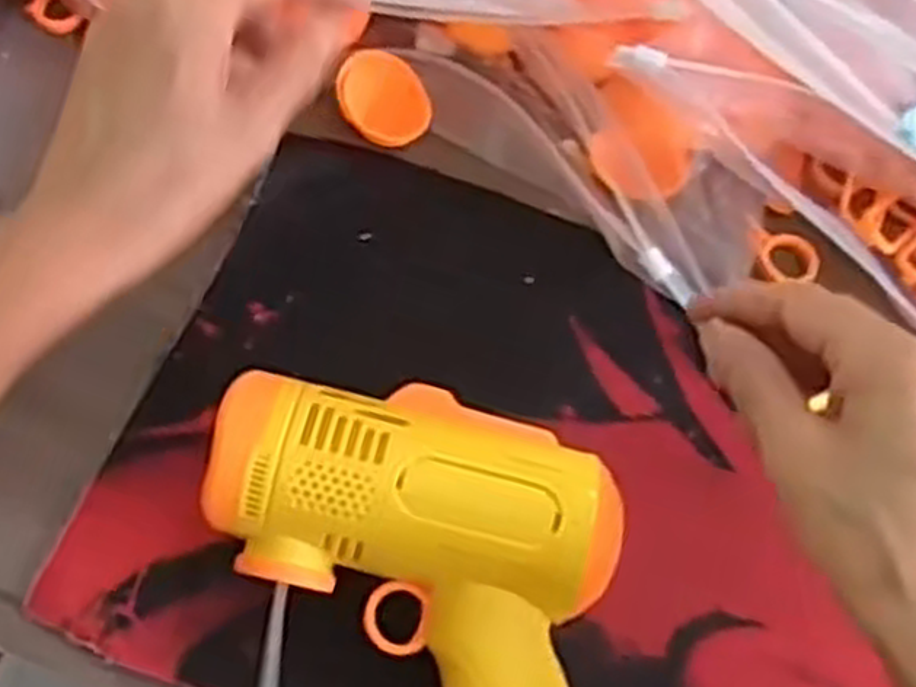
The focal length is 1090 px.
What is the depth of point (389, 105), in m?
0.476
